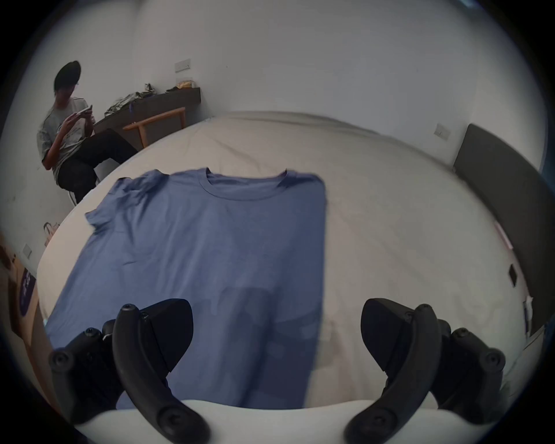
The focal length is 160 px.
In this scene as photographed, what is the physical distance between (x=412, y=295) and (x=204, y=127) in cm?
95.4

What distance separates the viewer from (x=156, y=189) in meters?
0.295

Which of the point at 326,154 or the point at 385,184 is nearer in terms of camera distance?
the point at 385,184

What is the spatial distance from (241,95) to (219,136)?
2.523 ft

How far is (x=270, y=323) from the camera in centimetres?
14.1

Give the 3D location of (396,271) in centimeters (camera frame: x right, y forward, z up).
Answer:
(16.6, 18.5, -6.8)

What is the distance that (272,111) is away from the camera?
98.7 centimetres

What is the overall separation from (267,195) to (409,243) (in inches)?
10.55

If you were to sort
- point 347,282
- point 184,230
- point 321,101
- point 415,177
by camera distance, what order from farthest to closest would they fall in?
point 321,101 → point 415,177 → point 184,230 → point 347,282

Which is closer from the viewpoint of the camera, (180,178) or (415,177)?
(180,178)

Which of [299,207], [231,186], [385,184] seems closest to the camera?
[299,207]

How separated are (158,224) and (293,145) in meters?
0.444

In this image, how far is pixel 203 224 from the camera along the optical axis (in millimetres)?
231

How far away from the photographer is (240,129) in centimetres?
63.0

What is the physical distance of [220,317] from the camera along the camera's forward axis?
0.141m

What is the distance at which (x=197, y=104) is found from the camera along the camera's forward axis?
1.014 metres

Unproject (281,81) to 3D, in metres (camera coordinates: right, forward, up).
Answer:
(0.023, 0.867, 0.979)

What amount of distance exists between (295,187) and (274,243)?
0.140 m

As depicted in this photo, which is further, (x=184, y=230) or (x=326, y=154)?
(x=326, y=154)

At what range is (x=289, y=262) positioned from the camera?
0.194 m

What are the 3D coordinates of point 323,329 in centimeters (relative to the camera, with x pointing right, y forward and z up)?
(4.6, 13.7, -10.6)

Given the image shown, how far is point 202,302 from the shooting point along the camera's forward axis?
150 mm

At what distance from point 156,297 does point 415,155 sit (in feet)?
3.968
